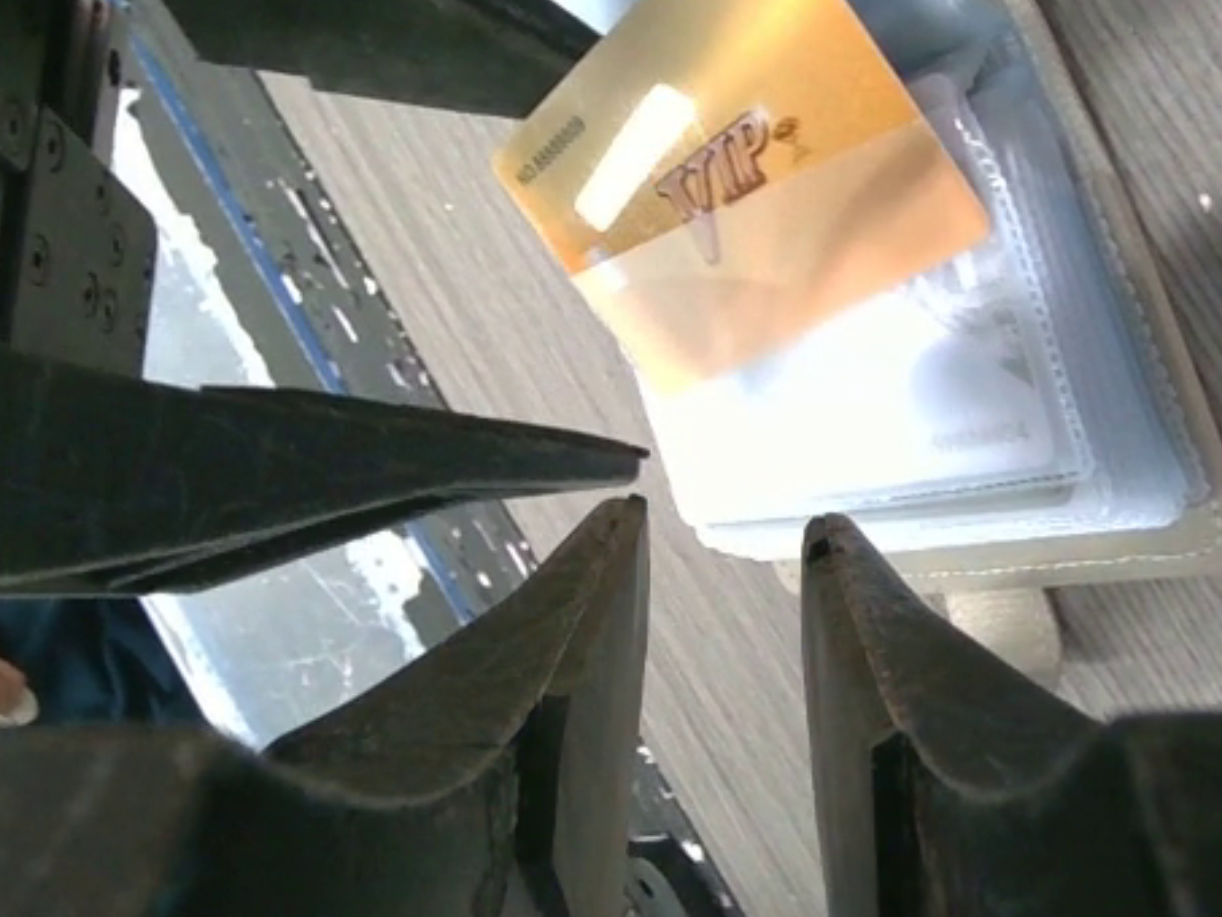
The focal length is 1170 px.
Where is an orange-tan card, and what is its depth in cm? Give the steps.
Position in the image: (729, 176)
Edge pixels: (624, 19), (830, 316)
Size in pixels = √((830 − 624)² + (316 − 19)²) = 361 px
Real size ≈ 5.1 cm
Distance = focal length × real size / size in pixels = 1170 × 5.1 / 361 = 16.5 cm
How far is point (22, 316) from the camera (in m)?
0.14
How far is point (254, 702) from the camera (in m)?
0.65
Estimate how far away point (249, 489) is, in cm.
13.2
